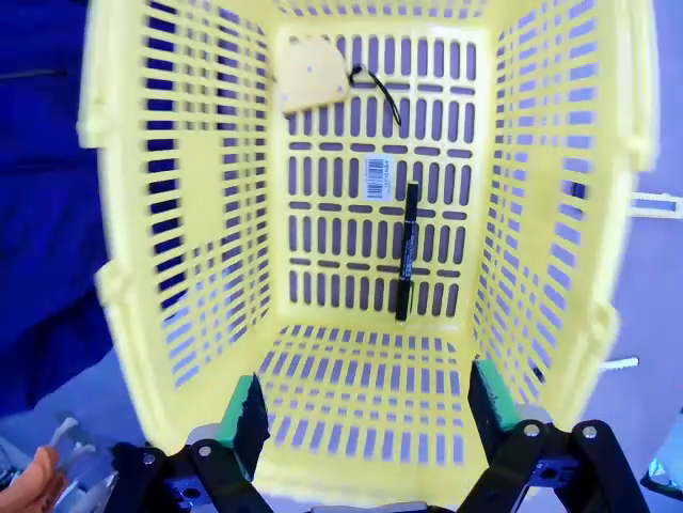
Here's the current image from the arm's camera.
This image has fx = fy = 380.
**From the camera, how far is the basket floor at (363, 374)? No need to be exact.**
approx. 0.31 metres

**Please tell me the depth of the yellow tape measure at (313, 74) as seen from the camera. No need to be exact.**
approx. 0.29 metres

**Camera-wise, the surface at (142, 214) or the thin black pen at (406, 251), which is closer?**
the surface at (142, 214)

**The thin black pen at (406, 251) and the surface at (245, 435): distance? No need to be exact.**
approx. 0.24 metres

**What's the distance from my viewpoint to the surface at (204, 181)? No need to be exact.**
approx. 0.24 metres

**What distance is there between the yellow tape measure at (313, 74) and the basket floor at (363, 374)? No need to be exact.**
approx. 0.25 metres

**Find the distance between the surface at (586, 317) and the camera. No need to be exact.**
approx. 0.16 metres

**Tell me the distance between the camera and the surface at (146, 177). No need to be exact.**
approx. 0.19 metres

